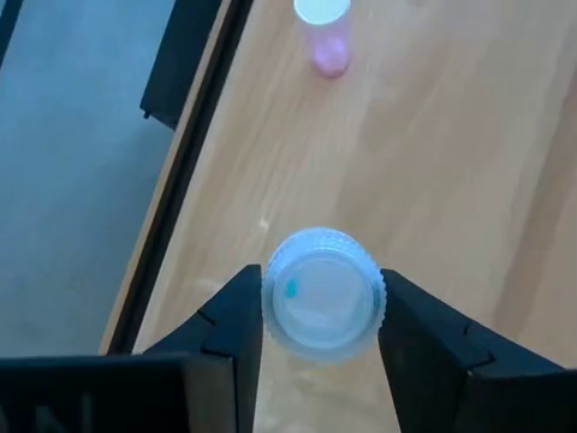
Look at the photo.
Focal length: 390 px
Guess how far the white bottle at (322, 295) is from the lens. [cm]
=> about 9.6 cm
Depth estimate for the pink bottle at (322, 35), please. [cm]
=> about 19.9 cm
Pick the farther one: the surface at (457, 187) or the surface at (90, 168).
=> the surface at (90, 168)
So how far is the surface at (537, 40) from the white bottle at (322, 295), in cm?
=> about 21.7 cm
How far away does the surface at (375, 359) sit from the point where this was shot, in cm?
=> about 22.1 cm
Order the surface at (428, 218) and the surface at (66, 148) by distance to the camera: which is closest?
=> the surface at (428, 218)
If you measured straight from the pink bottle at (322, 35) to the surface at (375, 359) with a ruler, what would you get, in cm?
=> about 17.9 cm
